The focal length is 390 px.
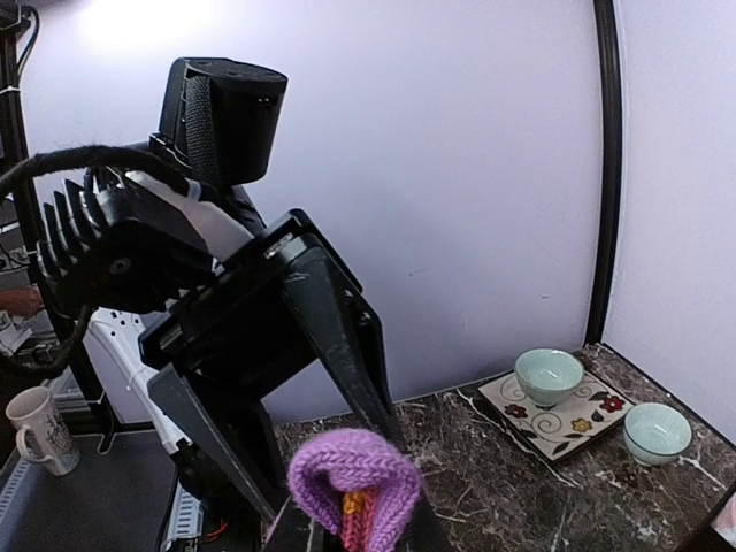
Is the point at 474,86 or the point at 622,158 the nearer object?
the point at 474,86

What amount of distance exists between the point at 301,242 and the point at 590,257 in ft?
2.48

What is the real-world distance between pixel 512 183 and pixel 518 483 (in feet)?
1.56

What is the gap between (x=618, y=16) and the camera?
1.673 ft

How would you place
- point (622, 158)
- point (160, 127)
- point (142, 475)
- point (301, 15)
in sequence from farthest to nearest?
point (622, 158), point (142, 475), point (301, 15), point (160, 127)

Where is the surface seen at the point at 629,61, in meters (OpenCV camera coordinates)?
(0.500, -0.394, 0.528)

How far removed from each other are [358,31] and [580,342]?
77.0 centimetres

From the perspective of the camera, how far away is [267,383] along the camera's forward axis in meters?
0.19

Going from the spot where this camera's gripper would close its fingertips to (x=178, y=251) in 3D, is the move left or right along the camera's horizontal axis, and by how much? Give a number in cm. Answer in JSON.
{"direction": "left", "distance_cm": 5.4}

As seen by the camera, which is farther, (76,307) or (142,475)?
(142,475)

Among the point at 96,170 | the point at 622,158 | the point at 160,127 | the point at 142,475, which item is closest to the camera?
the point at 96,170

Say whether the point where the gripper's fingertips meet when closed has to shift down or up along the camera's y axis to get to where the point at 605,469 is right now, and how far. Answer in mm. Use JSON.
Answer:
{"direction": "down", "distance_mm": 223}

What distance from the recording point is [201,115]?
0.17 m

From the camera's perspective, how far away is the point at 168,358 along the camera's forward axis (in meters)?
0.16

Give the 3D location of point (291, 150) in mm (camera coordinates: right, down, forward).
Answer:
(-93, -180, 537)

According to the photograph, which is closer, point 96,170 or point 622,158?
point 96,170

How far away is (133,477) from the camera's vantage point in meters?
0.50

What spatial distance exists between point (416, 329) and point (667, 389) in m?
0.51

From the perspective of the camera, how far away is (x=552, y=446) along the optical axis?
1.613 ft

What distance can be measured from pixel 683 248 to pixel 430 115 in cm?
49.0

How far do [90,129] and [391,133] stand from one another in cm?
44.7

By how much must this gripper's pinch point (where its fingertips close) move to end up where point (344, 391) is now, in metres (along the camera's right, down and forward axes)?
(-0.005, -0.012, 0.041)

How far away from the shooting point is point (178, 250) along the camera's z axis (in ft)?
0.36

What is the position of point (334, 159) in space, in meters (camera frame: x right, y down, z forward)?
(-0.033, -0.170, 0.553)

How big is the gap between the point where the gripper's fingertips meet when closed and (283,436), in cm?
56.4

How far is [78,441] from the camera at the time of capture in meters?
0.57

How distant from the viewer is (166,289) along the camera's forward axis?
120 millimetres
